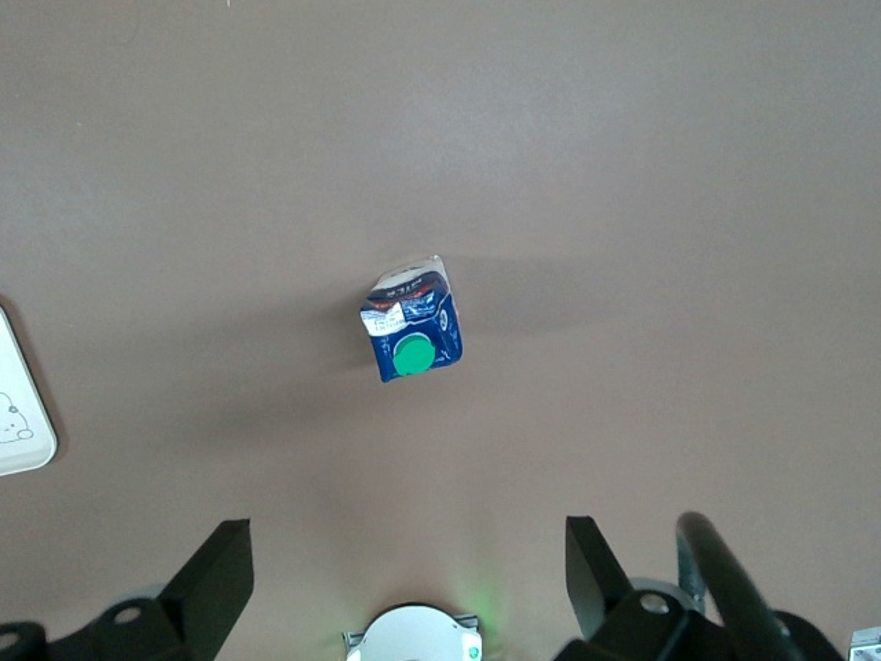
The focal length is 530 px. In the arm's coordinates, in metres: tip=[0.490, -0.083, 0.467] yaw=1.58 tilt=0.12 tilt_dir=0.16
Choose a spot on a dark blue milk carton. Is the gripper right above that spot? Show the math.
Dark blue milk carton: pixel (408, 313)
Where the gripper would land: (420, 329)
Offset right in the image ≈ -0.010 m
Offset up in the image ≈ 0.013 m
Image right, in the arm's axes = (cos(yaw), sin(yaw)) = (cos(1.58), sin(1.58)) = (-0.009, 1.000)
Image up, in the arm's axes = (-sin(yaw), cos(yaw)) = (-1.000, -0.009)
Move = offset right × image right + offset up × image up = -0.010 × (-0.009, 1.000) + 0.013 × (-1.000, -0.009) = (-0.013, -0.010) m
Goal = tip + move = (0.490, -0.083) + (-0.013, -0.010) = (0.477, -0.093) m
Length of the move = √((-0.013)² + (-0.010)²) = 0.016 m
Lined up (within 0.02 m)? 0.016 < 0.02, so yes
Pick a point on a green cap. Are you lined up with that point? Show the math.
Green cap: pixel (415, 351)
Where the gripper would land: (420, 329)
Offset right in the image ≈ -0.005 m
Offset up in the image ≈ -0.018 m
Image right, in the arm's axes = (cos(yaw), sin(yaw)) = (cos(1.58), sin(1.58)) = (-0.009, 1.000)
Image up, in the arm's axes = (-sin(yaw), cos(yaw)) = (-1.000, -0.009)
Move = offset right × image right + offset up × image up = -0.005 × (-0.009, 1.000) + (-0.018) × (-1.000, -0.009) = (0.018, -0.005) m
Goal = tip + move = (0.490, -0.083) + (0.018, -0.005) = (0.508, -0.088) m
Length of the move = √(0.018² + (-0.005)²) = 0.019 m
Lined up (within 0.02 m)? 0.019 < 0.02, so yes
